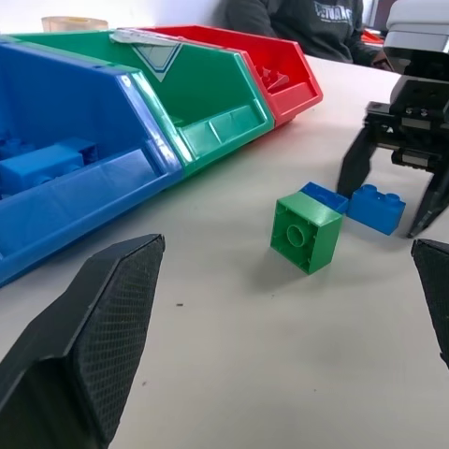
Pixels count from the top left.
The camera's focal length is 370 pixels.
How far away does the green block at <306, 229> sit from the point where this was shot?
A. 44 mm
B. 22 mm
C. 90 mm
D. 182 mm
D
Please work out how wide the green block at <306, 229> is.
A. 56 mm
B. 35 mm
B
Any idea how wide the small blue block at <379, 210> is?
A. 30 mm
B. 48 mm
A
